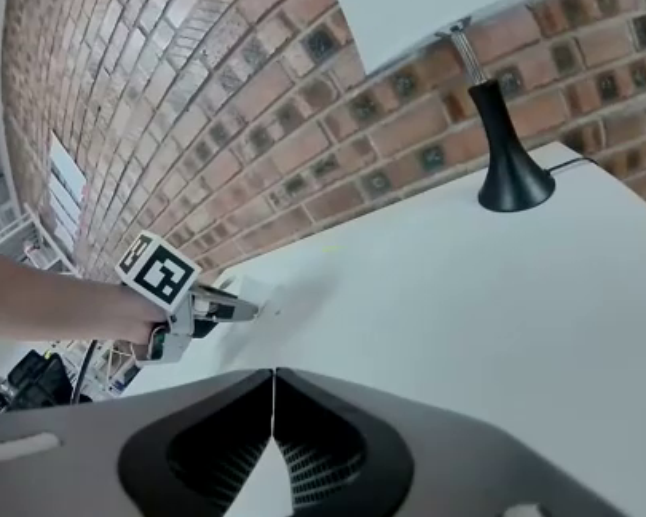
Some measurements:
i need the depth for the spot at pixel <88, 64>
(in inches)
It's roughly 13.9 inches from the lens.

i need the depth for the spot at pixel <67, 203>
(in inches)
It's roughly 32.2 inches from the lens.

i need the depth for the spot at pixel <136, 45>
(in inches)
It's roughly 12.7 inches from the lens.

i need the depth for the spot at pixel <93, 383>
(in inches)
It's roughly 53.9 inches from the lens.

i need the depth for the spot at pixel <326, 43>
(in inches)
It's roughly 11.7 inches from the lens.

